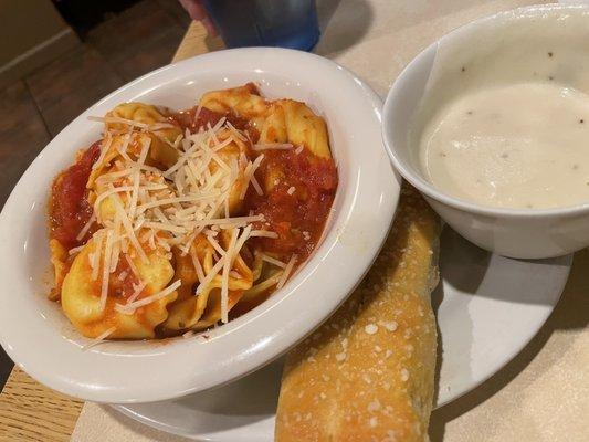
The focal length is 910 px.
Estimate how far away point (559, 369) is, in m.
0.368
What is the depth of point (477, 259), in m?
0.393
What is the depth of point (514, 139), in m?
0.368
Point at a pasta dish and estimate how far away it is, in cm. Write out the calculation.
Pixel: (188, 213)
Opposite edges: (51, 293), (325, 134)
Apparent size = √((325 − 51)² + (293 − 134)²) = 317 px
Physical size ≈ 14.0 cm
Depth = focal length × physical size ÷ apparent size = 910 × 14.0 ÷ 317 = 40.2 cm
